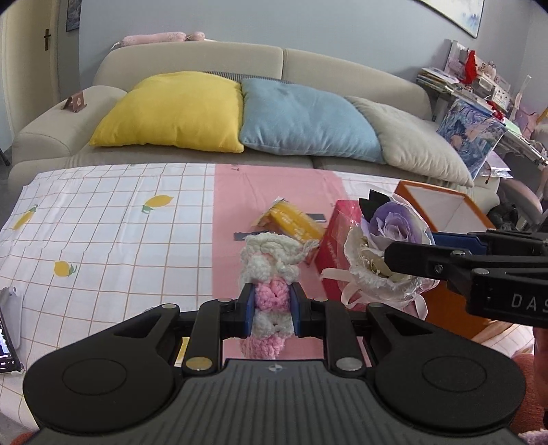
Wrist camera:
the crocheted pink-and-cream toy at <271, 274> to the red box at <337, 236> straight line: 18.8 cm
the crocheted pink-and-cream toy at <271, 274> depth from viewpoint: 14.8 cm
the open orange box at <442, 209> z distance from camera: 47.0 cm
the red box at <337, 236> depth (from camera): 31.7 cm
the yellow packet at <295, 223> observed depth: 39.8 cm
the wrapped bouquet at <394, 224> distance to camera: 15.2 cm
the spot at <364, 83> camera range: 116.4 cm
